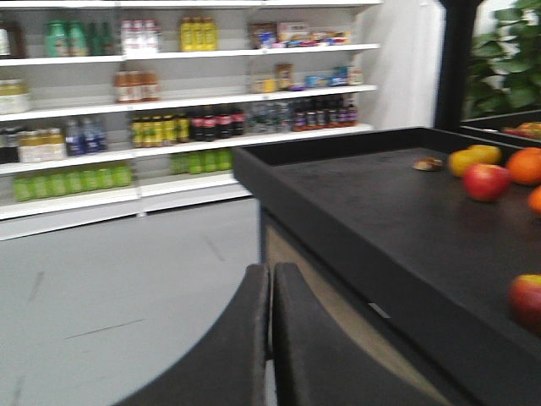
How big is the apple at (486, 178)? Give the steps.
Actual size: about 8.4 cm
Endpoints: (486, 164), (486, 201)
Size in the image = 201 - 164 = 37 px
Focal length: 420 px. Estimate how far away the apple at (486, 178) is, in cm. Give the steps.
Depth = focal length * actual size / size in the image = 420 * 8.4 / 37 = 95.4 cm
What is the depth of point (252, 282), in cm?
10.3
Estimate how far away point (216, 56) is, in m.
2.720
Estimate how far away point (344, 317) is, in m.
0.867
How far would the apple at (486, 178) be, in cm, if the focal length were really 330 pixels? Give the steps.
Depth = focal length * actual size / size in the image = 330 * 8.4 / 37 = 74.9 cm
